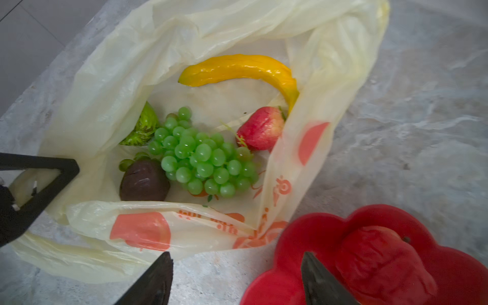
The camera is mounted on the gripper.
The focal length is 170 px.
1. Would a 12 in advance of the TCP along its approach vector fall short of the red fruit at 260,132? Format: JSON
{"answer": false}
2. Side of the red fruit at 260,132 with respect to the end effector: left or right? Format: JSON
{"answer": "right"}
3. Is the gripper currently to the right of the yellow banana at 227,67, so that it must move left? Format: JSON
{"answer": true}
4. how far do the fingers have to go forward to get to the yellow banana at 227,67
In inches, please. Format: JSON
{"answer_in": 8.9}
